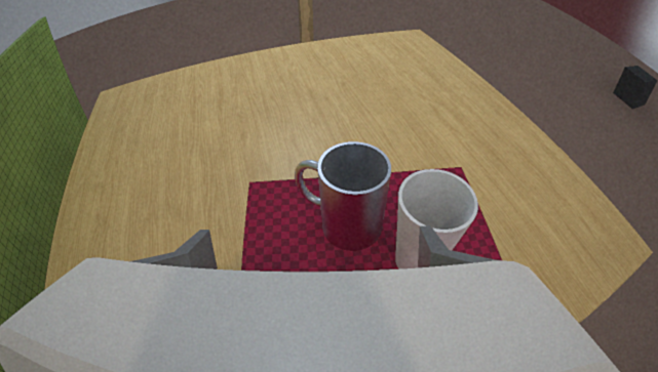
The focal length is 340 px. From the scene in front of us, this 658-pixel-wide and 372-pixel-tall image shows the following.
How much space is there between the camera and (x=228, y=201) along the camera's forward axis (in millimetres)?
444

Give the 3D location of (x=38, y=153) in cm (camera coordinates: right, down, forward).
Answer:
(-56.2, -4.9, 47.6)

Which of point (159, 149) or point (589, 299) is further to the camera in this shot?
point (159, 149)

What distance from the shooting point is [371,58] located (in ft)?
2.318

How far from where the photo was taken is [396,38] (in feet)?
2.582

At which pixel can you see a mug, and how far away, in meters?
(347,209), 0.330 meters

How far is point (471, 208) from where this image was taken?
292mm

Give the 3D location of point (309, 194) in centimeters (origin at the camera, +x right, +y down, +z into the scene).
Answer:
(-2.4, 1.0, 40.4)

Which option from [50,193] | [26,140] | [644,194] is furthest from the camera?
[644,194]

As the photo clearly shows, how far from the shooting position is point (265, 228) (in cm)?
41.4

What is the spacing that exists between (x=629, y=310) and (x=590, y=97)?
5.880ft

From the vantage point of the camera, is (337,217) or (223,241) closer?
(337,217)

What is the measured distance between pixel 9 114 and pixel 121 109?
255 mm

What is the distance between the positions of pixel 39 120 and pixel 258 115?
0.464m

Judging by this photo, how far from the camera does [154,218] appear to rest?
1.393 feet

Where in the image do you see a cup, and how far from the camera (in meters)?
(433,208), 0.347 meters

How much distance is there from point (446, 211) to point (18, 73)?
2.453 feet

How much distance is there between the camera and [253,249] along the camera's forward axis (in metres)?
0.393

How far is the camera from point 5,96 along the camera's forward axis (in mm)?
374
